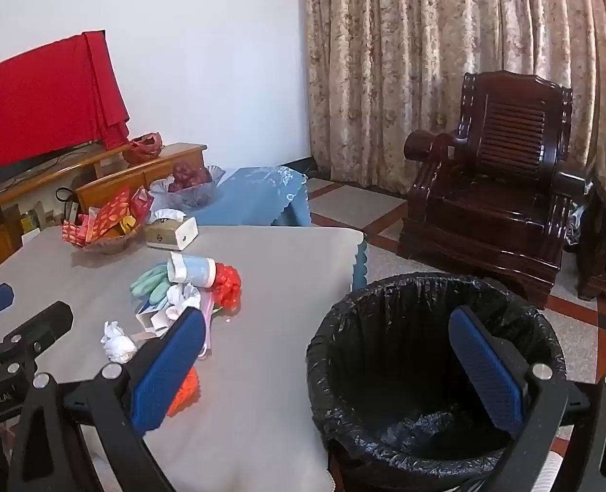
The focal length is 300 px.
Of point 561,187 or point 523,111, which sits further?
point 523,111

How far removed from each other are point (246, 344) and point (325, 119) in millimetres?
2413

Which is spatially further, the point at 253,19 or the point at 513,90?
the point at 253,19

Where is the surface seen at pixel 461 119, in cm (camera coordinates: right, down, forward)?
(90.9, -72.9, 141.4)

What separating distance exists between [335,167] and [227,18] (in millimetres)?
1595

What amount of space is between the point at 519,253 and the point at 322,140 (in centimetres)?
202.6

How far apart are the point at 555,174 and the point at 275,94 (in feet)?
7.300

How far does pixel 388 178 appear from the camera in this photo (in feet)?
7.201

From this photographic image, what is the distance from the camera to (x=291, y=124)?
2558 mm

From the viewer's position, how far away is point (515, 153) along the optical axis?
1264 mm

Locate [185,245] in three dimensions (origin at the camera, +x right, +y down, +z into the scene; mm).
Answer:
(-284, 2, 672)

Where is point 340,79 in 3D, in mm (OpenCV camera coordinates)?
(278, -1327, 2074)

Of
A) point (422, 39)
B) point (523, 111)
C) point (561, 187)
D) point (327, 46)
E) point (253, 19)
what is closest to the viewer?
point (561, 187)

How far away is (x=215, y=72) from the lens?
6.088 feet

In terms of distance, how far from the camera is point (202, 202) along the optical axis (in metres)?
0.888

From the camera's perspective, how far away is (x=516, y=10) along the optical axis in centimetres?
95.6

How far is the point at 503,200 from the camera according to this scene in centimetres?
111.5

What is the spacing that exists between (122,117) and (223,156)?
3.313 feet

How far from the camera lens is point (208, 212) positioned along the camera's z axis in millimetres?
859

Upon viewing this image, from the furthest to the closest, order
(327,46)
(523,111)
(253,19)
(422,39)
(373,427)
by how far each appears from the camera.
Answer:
(327,46) > (253,19) > (422,39) > (523,111) > (373,427)

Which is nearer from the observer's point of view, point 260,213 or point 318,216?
point 260,213

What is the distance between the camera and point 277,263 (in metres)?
0.585

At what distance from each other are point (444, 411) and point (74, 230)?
3.159ft
